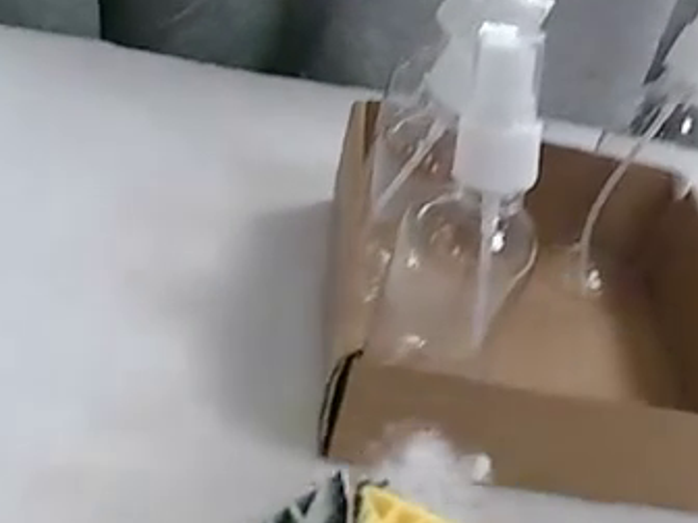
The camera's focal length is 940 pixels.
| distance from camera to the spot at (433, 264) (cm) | 28.5 |
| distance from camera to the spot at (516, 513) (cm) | 30.8 |
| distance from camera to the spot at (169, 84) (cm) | 47.6 |
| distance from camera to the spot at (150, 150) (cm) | 43.2 |
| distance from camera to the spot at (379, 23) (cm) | 48.9 |
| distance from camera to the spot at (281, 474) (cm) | 30.5 |
